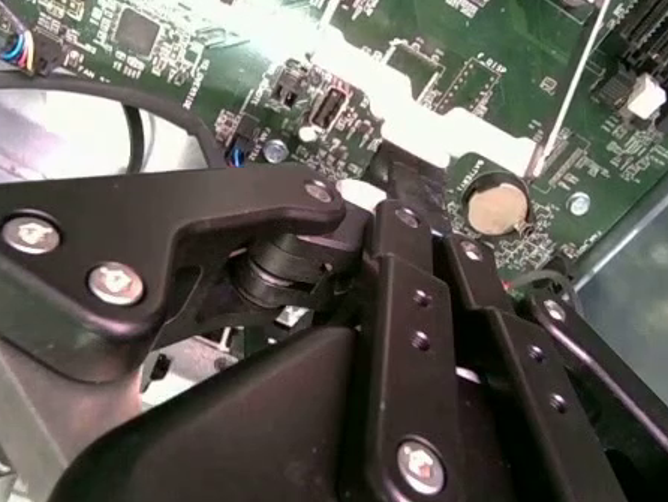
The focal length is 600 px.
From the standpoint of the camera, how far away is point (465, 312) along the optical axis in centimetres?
10.7

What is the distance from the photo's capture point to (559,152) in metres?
0.18

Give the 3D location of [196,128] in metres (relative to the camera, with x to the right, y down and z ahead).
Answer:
(-0.039, -0.035, 0.171)

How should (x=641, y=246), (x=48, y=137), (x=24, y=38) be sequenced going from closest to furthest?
1. (x=24, y=38)
2. (x=641, y=246)
3. (x=48, y=137)

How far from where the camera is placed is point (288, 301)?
111mm

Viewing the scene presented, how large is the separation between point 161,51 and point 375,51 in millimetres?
63

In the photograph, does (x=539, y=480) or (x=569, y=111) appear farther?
(x=569, y=111)

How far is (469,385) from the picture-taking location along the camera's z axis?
94mm

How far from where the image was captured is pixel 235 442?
0.211 feet

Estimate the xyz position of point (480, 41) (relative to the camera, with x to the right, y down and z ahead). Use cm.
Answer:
(4.2, -6.0, 16.5)

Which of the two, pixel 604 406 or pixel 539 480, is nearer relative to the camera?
pixel 539 480

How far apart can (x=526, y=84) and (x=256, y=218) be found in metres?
0.11

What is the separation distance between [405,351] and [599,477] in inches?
1.12

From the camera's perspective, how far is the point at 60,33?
173 millimetres

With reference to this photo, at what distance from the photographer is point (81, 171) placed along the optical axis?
0.22 m

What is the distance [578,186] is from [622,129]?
0.074ft

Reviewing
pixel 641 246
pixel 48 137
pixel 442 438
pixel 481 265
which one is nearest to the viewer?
pixel 442 438

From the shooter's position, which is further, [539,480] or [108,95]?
[108,95]

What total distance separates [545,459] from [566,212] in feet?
0.46

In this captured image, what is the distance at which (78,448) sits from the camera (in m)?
0.07

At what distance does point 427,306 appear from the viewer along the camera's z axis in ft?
0.31

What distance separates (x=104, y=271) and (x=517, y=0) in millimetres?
135

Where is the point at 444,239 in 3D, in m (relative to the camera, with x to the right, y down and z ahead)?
(0.024, -0.003, 0.127)
